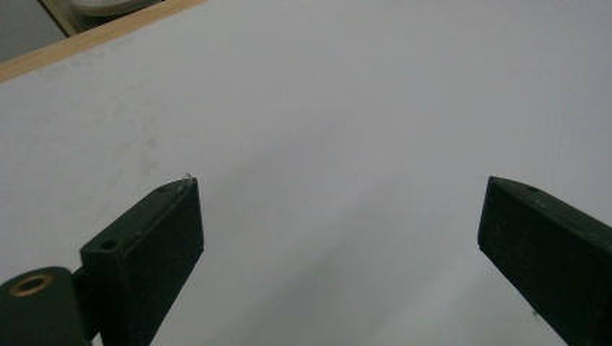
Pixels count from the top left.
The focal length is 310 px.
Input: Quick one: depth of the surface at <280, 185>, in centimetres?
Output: 18.7 centimetres
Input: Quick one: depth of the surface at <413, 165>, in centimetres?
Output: 18.6 centimetres
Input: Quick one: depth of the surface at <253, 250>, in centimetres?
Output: 16.4 centimetres
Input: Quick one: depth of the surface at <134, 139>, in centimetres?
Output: 22.1 centimetres
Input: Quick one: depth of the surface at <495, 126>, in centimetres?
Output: 19.7 centimetres
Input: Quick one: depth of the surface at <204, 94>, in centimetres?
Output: 24.2 centimetres
